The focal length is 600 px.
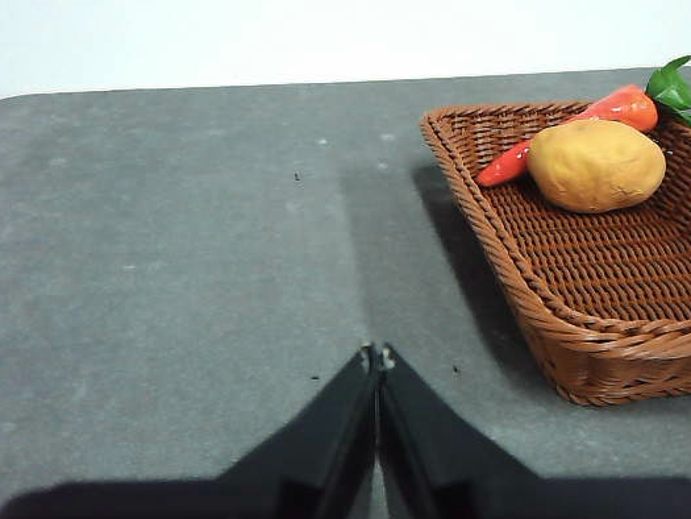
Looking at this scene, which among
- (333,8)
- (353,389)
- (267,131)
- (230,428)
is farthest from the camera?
(333,8)

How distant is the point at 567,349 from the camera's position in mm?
246

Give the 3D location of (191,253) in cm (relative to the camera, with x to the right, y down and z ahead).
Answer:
(-10.2, -0.4, 40.4)

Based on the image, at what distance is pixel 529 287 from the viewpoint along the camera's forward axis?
271mm

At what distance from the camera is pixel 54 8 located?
2.150ft

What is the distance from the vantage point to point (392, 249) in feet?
1.323

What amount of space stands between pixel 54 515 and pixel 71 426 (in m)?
0.253

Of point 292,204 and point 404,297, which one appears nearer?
point 404,297

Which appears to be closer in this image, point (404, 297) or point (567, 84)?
point (404, 297)

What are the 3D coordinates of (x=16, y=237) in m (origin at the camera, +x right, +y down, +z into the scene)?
(-0.225, -0.015, 0.424)

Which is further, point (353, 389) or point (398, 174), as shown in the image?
point (398, 174)

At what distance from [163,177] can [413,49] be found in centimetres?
37.4

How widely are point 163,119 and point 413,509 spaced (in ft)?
1.984

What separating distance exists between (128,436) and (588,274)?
269 mm

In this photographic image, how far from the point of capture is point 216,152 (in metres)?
0.550

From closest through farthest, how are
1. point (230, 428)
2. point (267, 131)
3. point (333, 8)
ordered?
point (230, 428) < point (267, 131) < point (333, 8)

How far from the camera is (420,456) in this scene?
3.30 inches

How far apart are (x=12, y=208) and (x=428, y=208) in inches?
12.22

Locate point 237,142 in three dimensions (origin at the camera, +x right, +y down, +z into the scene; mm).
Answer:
(-102, -111, 570)

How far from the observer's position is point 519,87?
712mm

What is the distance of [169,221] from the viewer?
1.442 feet

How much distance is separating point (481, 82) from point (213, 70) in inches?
12.71

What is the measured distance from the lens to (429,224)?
0.432 metres
